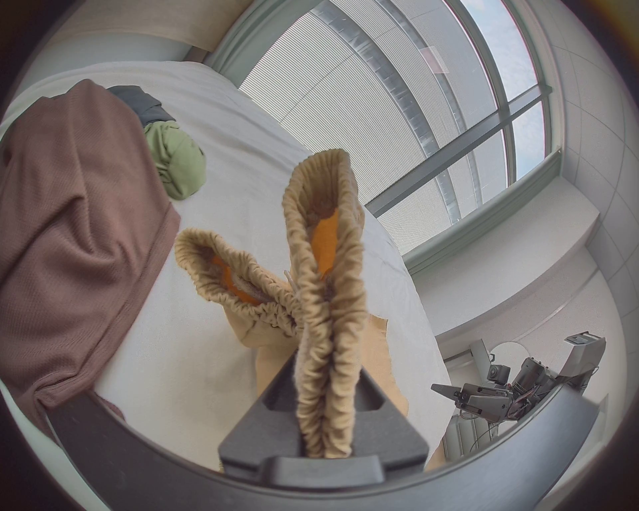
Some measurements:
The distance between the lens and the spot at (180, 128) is 0.222 m.
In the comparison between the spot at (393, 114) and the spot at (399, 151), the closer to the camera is the spot at (393, 114).
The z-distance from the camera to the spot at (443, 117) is 0.906 m.
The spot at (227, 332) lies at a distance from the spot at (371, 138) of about 1.360 m.
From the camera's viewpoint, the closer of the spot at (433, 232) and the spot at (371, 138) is the spot at (371, 138).
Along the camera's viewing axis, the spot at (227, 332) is 0.159 m out.
